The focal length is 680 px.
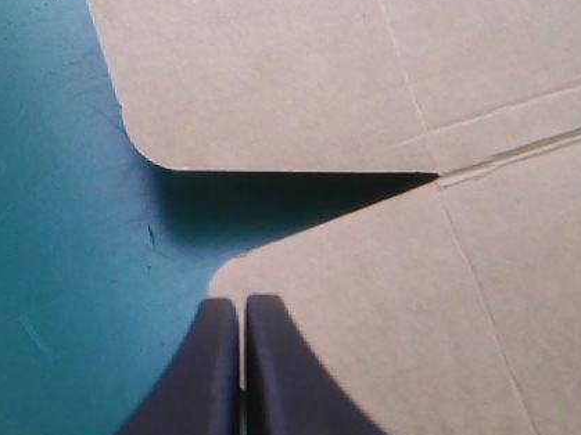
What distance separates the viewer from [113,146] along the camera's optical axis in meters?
0.28

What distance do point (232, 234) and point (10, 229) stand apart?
8.7 cm

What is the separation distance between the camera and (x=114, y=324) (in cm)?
25.0

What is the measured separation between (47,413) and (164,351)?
4.5 centimetres

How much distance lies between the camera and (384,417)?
237 millimetres

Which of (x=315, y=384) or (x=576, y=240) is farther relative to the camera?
(x=576, y=240)

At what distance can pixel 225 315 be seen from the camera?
0.354 ft

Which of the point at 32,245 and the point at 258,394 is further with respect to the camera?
the point at 32,245

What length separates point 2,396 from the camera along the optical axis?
9.45 inches

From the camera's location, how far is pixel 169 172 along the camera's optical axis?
27.2 centimetres

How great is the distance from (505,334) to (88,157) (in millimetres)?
171

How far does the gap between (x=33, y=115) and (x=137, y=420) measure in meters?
0.23

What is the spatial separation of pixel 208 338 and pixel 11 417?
0.17 meters

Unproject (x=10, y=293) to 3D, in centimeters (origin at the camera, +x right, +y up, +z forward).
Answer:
(-10.5, -2.8, 25.3)

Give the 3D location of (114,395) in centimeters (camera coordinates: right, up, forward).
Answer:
(-6.2, -6.2, 24.2)

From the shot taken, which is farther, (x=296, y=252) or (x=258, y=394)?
(x=296, y=252)

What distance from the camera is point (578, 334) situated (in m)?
0.25

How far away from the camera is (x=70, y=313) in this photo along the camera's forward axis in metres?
0.25

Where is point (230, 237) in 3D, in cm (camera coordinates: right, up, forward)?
(-2.3, -0.8, 26.4)

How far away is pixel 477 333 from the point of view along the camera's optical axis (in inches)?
9.73

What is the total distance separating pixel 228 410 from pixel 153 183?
0.19m
